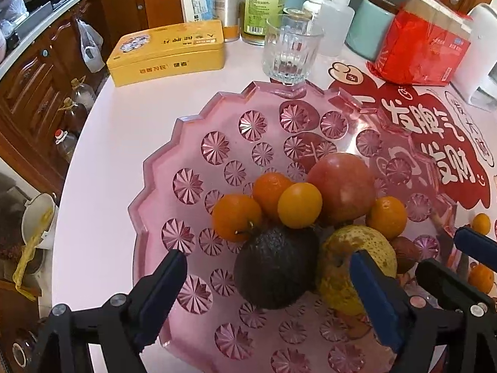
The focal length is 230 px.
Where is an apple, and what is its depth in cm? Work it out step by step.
Position in the image: (343, 179)
Endpoints: (332, 153), (353, 219)
Apparent span = sqrt((353 - 332)^2 + (219 - 153)^2) = 69 px
True span ≈ 5.7 cm
Depth = focal length * true span / apparent span = 230 * 5.7 / 69 = 19.0 cm
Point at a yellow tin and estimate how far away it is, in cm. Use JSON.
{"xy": [183, 47], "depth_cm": 27.0}
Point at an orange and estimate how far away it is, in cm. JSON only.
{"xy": [387, 217], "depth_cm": 17.9}
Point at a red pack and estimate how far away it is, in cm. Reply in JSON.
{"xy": [425, 44], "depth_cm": 27.8}
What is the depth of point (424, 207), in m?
0.19
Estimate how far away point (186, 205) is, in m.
0.17
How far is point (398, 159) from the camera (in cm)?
21.3
